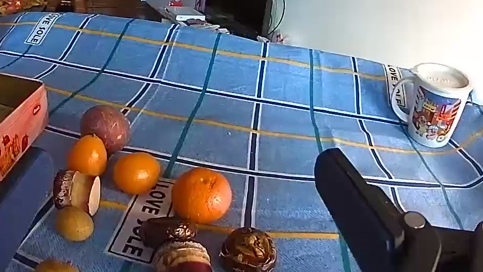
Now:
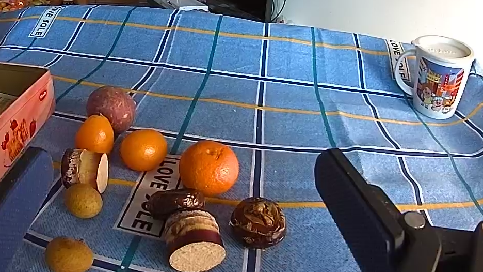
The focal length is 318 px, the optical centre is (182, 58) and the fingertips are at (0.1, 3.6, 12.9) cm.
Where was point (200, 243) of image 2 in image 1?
out of view
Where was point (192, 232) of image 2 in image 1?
[184, 265]
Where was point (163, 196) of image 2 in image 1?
[156, 225]
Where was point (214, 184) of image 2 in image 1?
[206, 212]
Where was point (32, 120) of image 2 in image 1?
[25, 135]
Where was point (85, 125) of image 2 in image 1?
[78, 145]
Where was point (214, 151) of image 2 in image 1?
[208, 180]
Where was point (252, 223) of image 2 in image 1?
[243, 255]
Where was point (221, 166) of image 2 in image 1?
[214, 195]
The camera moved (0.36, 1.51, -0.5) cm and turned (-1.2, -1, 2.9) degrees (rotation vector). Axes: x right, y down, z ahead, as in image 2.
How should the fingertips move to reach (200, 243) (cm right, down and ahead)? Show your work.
Match in image 1: out of view, so can't triangulate
Depth ≈ 15.5 cm
Right of the camera ≈ 1.0 cm
Down from the camera ≈ 10.3 cm
Offset = (right, down, depth) - fingertips = (1.0, 10.3, 15.5) - (0.1, 3.6, 12.9) = (0.9, 6.7, 2.6) cm
Would closing now pinch that exact spot? no
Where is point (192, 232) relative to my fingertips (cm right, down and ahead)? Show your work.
Match in image 1: (184, 265)
Lens distortion: too large to triangulate
Depth ≈ 16.1 cm
Right of the camera ≈ 0.6 cm
Down from the camera ≈ 9.9 cm
Offset = (right, down, depth) - fingertips = (0.6, 9.9, 16.1) - (0.1, 3.6, 12.9) = (0.5, 6.3, 3.2) cm
Would closing now pinch that exact spot? no
